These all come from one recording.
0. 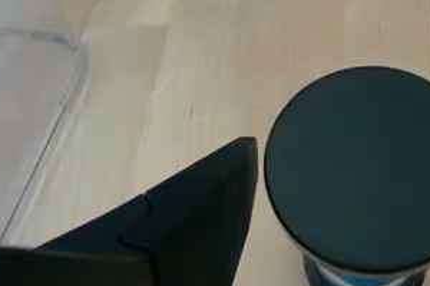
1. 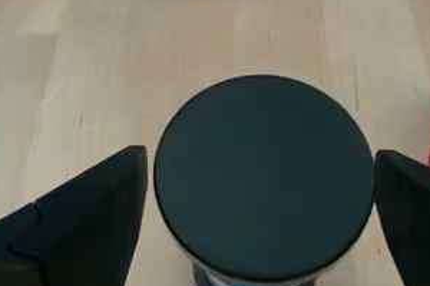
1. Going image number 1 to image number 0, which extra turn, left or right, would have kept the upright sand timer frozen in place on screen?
Right.
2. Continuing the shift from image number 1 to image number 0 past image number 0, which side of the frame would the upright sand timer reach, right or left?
Right.
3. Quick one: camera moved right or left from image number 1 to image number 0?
Left.
